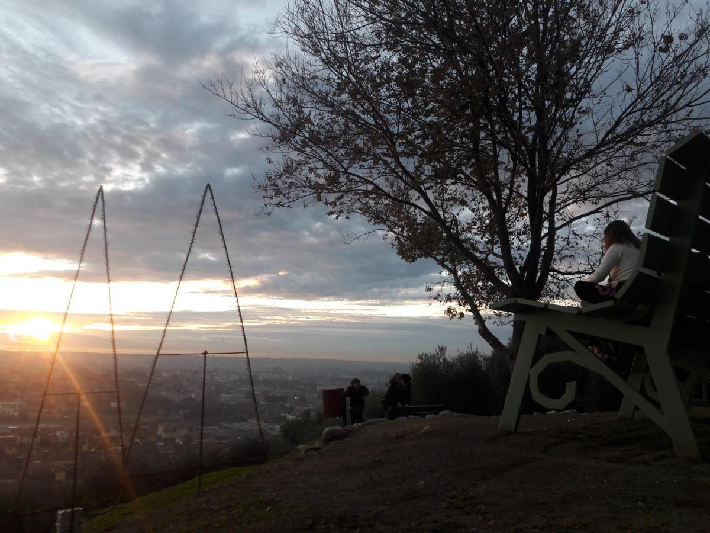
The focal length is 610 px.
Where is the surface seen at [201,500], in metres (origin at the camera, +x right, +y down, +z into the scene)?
(-1.38, 2.11, 5.47)

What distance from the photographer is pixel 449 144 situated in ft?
36.7

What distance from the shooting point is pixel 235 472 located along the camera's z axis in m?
9.03

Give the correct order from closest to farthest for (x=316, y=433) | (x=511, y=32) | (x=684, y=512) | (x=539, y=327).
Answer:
1. (x=684, y=512)
2. (x=539, y=327)
3. (x=511, y=32)
4. (x=316, y=433)

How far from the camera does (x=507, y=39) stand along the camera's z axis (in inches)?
414

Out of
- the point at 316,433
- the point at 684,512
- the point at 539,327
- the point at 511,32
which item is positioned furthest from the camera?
the point at 316,433

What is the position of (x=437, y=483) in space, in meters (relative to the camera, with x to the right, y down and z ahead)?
(0.60, 1.57, 4.39)

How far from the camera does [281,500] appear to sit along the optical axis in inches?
178

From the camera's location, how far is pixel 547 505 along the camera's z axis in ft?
12.2

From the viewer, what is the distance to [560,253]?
13617 mm

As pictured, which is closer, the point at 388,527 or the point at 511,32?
the point at 388,527

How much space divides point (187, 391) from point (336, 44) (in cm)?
733

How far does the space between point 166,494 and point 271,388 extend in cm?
599

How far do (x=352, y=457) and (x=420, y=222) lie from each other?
8.67 m

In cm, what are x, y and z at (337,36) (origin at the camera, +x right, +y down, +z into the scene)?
(-35, -455, 1204)

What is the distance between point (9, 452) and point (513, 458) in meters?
7.01

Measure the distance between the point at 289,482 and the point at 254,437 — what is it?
820 centimetres

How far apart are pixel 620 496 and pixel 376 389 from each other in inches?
612

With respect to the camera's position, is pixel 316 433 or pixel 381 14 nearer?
pixel 381 14

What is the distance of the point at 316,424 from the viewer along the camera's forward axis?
51.4 feet

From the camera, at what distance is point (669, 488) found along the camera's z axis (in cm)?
383

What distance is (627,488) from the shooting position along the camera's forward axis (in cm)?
389
